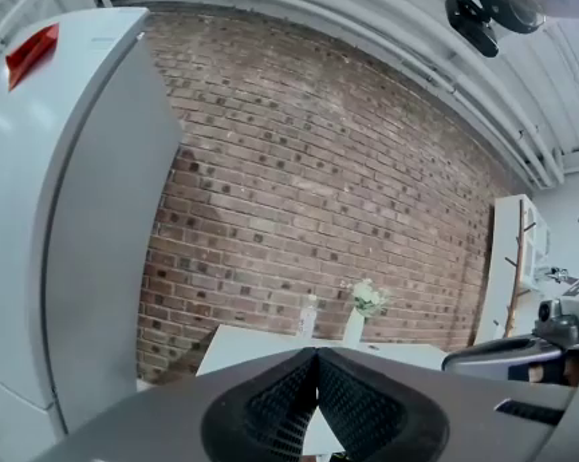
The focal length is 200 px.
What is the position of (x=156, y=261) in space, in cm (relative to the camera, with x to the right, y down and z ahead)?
(-56.0, 11.8, 77.7)

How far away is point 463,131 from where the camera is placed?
1.24 m

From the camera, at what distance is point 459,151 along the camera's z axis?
1194 mm

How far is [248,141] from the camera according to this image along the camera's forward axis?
2.921 ft

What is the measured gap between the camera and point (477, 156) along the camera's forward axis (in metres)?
1.26

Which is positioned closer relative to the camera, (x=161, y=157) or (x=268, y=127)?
(x=161, y=157)

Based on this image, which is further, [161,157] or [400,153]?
[400,153]

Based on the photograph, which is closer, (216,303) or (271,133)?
(216,303)

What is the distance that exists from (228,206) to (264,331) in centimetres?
56.5

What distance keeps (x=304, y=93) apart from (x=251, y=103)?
0.938 feet

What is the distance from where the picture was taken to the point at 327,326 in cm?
89.5

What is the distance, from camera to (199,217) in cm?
82.7

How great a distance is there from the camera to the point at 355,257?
0.95 m

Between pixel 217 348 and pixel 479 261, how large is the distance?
1.79 m

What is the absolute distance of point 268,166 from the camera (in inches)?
35.40

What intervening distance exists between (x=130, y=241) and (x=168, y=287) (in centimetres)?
27.5

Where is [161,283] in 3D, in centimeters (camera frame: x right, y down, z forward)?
(-54.2, 20.8, 77.5)

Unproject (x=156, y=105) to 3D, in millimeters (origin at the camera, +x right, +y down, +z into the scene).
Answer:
(-401, -379, 514)

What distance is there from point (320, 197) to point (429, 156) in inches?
33.26

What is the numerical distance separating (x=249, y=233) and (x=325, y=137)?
1.959ft

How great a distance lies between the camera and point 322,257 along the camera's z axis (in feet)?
3.00

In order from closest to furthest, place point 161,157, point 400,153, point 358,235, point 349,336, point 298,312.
point 161,157 < point 349,336 < point 298,312 < point 358,235 < point 400,153

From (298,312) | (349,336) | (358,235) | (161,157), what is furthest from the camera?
(358,235)
